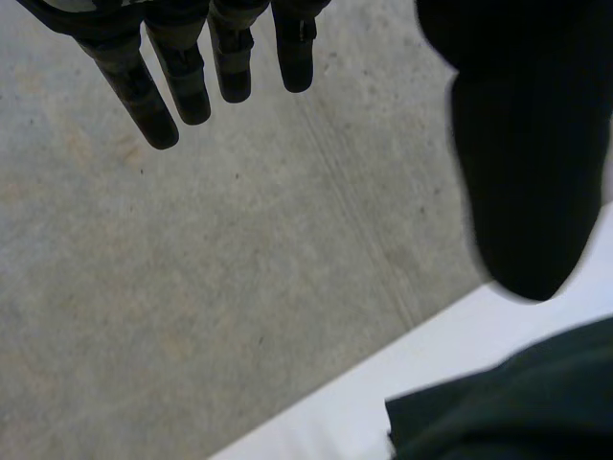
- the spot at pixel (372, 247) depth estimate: 56 cm
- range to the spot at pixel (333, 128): 55 cm
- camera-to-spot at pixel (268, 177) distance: 53 cm
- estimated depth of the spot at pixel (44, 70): 48 cm
